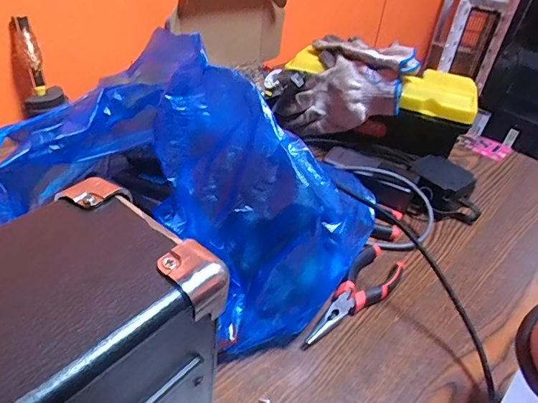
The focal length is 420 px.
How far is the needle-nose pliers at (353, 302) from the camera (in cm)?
44.2
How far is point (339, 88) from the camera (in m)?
0.602
